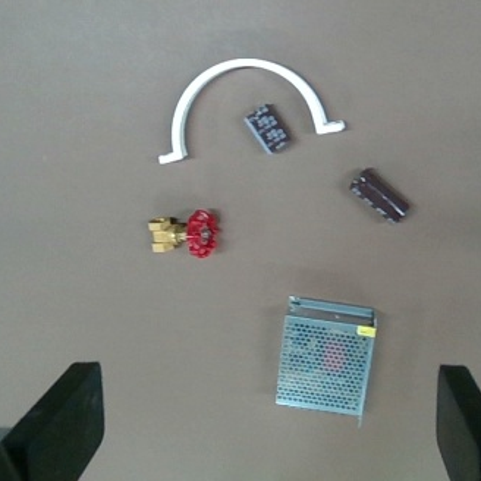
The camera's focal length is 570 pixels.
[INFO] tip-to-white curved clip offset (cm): 3 to the right; 8 up; 43 forward
